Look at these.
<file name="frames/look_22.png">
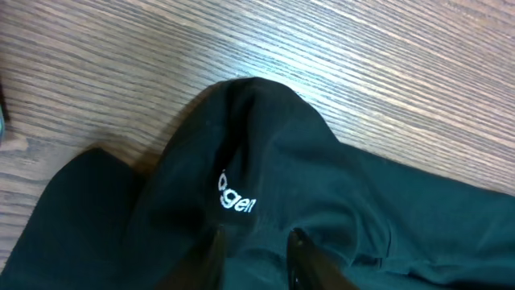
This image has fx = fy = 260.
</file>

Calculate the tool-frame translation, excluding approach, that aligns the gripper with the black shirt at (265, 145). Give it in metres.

0.005 m right / 0.003 m up.

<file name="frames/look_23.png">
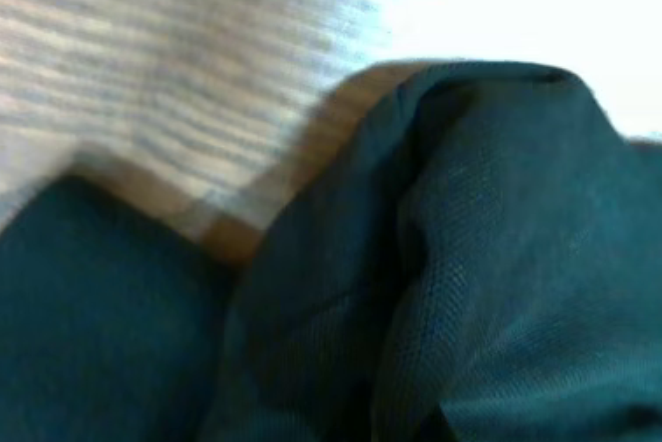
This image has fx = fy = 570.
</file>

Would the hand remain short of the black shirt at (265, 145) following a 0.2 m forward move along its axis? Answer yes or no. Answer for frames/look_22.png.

No.

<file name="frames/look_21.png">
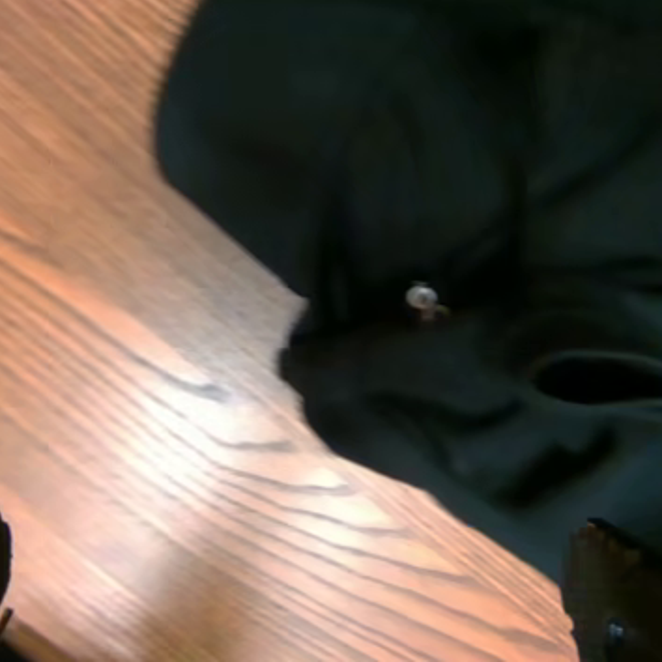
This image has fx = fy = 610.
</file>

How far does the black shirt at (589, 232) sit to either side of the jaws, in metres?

0.102 m right.

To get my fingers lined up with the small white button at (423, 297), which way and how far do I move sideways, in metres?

0.049 m right.

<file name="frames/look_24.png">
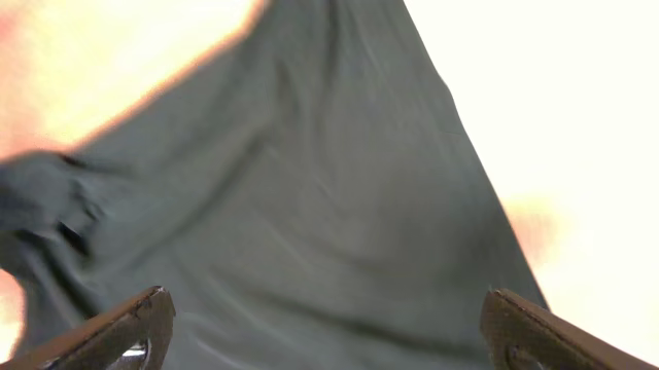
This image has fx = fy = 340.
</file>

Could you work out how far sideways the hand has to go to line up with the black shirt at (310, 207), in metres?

0.014 m left.

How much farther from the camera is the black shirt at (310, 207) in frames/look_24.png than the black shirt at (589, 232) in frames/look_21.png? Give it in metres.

0.076 m.

